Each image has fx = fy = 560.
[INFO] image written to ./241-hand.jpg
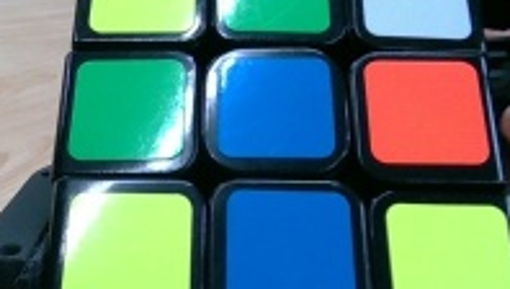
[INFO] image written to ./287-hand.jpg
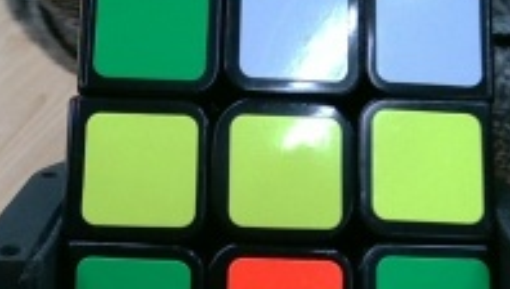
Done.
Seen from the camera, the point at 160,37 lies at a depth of 3.3 inches.
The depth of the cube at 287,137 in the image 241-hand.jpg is 3.2 inches.
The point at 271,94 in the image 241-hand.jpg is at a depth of 3.3 inches.
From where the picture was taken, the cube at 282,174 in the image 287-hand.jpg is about 3.2 inches away.
